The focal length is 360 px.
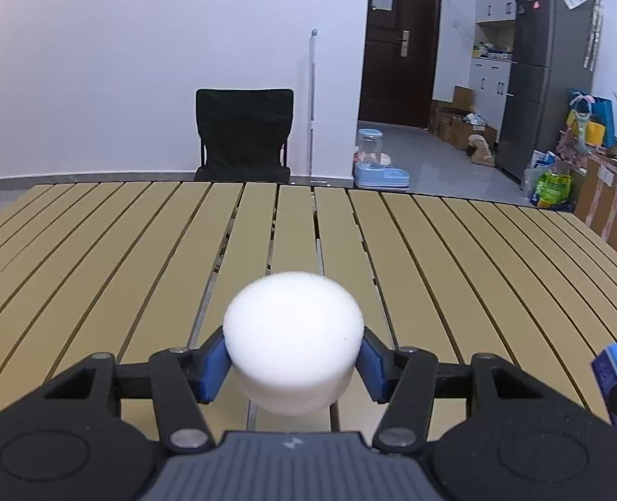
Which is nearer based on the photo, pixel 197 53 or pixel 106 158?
pixel 197 53

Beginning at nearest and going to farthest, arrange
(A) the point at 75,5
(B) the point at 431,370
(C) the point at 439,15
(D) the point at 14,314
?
1. (B) the point at 431,370
2. (D) the point at 14,314
3. (A) the point at 75,5
4. (C) the point at 439,15

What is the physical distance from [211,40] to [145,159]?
0.724 metres

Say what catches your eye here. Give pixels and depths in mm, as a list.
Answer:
- round white foam puck [294,341]: 117 mm

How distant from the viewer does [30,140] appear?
63.90 inches

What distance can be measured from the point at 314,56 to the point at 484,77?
2707mm

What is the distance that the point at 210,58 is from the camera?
1500 millimetres

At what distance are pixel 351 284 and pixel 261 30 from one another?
5.027ft

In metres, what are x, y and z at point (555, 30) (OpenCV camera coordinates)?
(1.786, -1.559, 1.723)

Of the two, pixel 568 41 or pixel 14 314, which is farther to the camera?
pixel 568 41

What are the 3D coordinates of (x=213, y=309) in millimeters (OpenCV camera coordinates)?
(-90, 57, 330)

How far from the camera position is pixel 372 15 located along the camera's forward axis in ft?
10.586

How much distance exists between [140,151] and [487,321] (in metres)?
1.866

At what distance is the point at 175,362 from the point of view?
93mm

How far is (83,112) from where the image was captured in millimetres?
1580

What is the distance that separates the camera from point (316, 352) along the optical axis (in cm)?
11.6

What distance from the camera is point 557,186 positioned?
6.450ft

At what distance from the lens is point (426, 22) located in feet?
10.610
